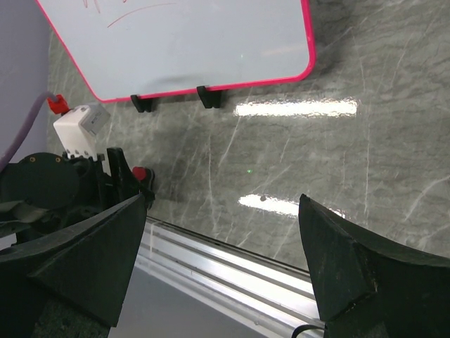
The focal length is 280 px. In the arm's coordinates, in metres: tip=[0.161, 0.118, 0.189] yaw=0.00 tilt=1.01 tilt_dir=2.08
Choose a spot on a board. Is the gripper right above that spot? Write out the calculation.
Board: pixel (204, 46)
Where the gripper would land: (333, 178)
Gap right in the image ≈ -0.129 m
Gap up in the image ≈ 0.151 m
Image right, in the arm's axes = (cos(yaw), sin(yaw)) = (cos(0.00), sin(0.00)) = (1.000, 0.000)
Image up, in the arm's axes = (-sin(yaw), cos(yaw)) = (0.000, 1.000)
Move = gap right × image right + gap up × image up = -0.129 × (1.000, 0.000) + 0.151 × (0.000, 1.000) = (-0.129, 0.151) m
New position = tip + move = (0.161, 0.118) + (-0.129, 0.151) = (0.032, 0.269) m
Distance to move = √((-0.129)² + 0.151²) = 0.199 m
Lined up (within 0.02 m)? 0.199 ≥ 0.02, so no
